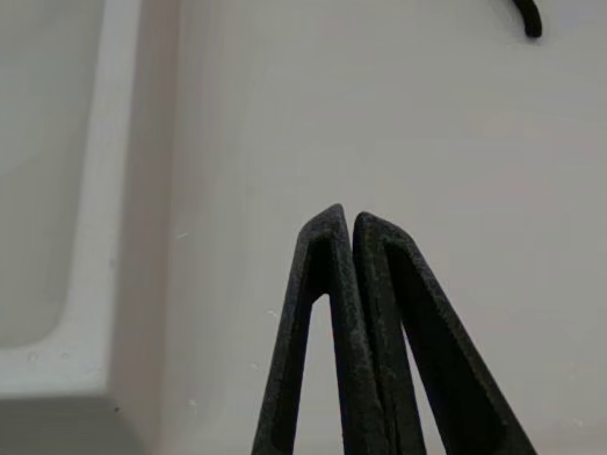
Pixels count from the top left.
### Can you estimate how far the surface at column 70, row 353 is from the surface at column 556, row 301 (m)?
0.167 m

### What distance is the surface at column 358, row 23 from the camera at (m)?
0.342 m

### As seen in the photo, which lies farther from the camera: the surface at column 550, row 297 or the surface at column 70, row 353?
the surface at column 550, row 297

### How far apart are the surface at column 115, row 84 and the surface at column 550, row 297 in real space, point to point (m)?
0.170 m

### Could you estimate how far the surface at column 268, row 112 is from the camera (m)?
0.313 m

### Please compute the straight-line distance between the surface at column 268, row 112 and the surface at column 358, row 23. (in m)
0.066 m

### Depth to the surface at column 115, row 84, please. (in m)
0.257 m

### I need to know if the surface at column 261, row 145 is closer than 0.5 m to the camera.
yes

